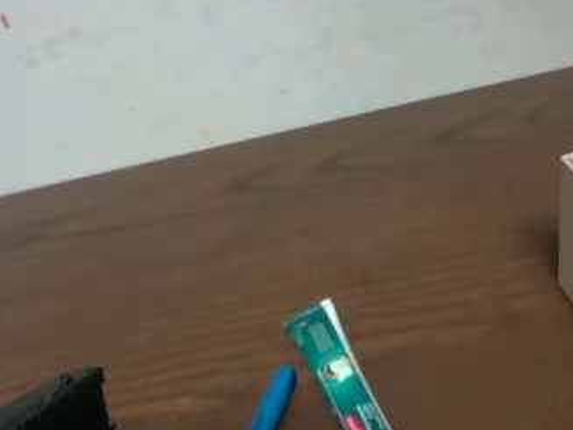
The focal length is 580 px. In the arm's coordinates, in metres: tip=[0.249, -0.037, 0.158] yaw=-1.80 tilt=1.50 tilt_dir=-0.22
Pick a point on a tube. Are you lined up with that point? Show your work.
Tube: pixel (316, 330)
Going straight down, the gripper lands: below the picture
Error right in the picture ≈ -0.050 m
Error up in the picture ≈ 0.181 m
Picture right, in the arm's axes = (cos(yaw), sin(yaw)) = (cos(-1.80), sin(-1.80)) = (-0.227, -0.974)
Picture up, in the arm's axes = (-sin(yaw), cos(yaw)) = (0.974, -0.227)
Move = error right × picture right + error up × picture up = -0.050 × (-0.227, -0.974) + 0.181 × (0.974, -0.227) = (0.188, 0.008) m
Goal = tip + move = (0.249, -0.037) + (0.188, 0.008) = (0.437, -0.029) m
Length of the move = √(0.188² + 0.008²) = 0.188 m
Lined up (within 0.02 m)? 0.188 ≥ 0.02, so no
